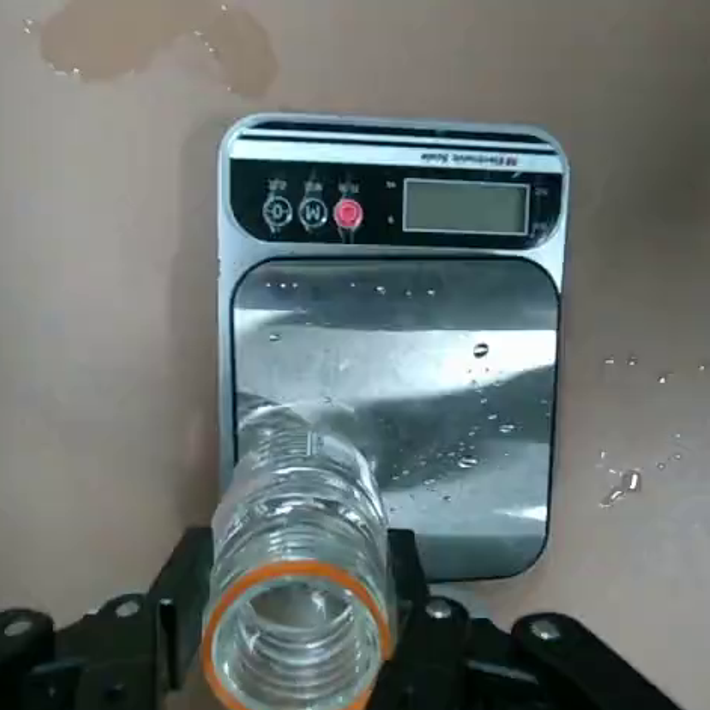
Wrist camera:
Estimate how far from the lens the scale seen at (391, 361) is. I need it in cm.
The depth is 24.0 centimeters.
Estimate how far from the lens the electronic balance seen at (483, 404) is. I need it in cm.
The depth is 24.4 centimeters.
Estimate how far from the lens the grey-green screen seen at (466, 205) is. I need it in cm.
The depth is 24.4 centimeters.
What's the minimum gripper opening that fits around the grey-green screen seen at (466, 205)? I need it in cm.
About 2.1 centimeters, judging by the image.
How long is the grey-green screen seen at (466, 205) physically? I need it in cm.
around 5.4 centimeters
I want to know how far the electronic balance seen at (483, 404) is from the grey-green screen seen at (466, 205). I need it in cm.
~8.4 centimeters
